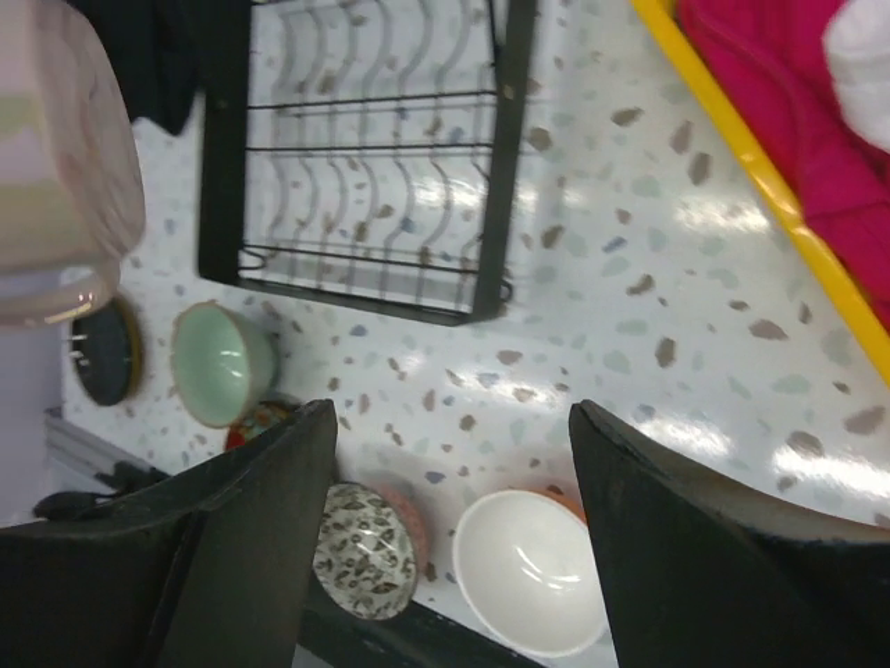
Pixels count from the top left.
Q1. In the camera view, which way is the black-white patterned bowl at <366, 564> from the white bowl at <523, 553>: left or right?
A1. left

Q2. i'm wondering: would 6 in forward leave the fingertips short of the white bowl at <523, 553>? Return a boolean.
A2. false

